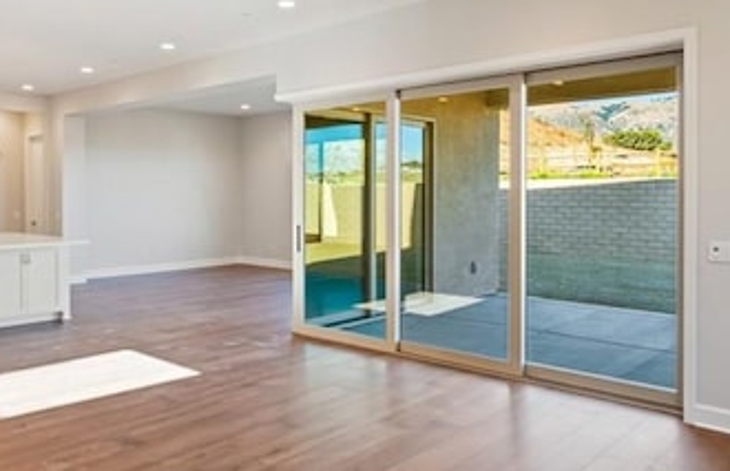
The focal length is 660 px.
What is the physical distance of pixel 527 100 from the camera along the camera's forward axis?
5.09m

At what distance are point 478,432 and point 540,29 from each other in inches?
108

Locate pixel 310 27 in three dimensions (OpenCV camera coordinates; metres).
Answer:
(-0.52, -1.95, 6.08)

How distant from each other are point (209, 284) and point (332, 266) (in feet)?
13.2

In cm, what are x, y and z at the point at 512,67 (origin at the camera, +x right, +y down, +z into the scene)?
(106, -124, 495)

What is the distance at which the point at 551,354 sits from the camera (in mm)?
5238

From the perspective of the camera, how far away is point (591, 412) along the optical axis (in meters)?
4.43

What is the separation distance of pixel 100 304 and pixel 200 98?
10.0 feet

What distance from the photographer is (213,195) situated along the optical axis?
479 inches

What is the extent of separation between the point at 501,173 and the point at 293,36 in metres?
2.50

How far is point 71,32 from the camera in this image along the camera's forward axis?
605 cm

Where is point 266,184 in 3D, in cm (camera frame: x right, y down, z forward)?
(-188, -96, 1217)

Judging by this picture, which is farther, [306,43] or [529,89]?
[306,43]

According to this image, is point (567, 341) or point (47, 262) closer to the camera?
point (567, 341)

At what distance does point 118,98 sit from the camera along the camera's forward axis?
853 centimetres

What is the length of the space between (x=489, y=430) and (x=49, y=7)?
4715mm

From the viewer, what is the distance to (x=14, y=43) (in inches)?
252

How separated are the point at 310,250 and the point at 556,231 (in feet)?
7.92

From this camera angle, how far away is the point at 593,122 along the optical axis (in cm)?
494

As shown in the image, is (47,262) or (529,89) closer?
(529,89)

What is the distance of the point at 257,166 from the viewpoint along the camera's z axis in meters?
12.3

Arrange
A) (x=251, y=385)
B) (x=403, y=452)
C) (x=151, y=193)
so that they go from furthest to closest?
(x=151, y=193) → (x=251, y=385) → (x=403, y=452)

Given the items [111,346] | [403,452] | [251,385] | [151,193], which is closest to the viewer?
[403,452]
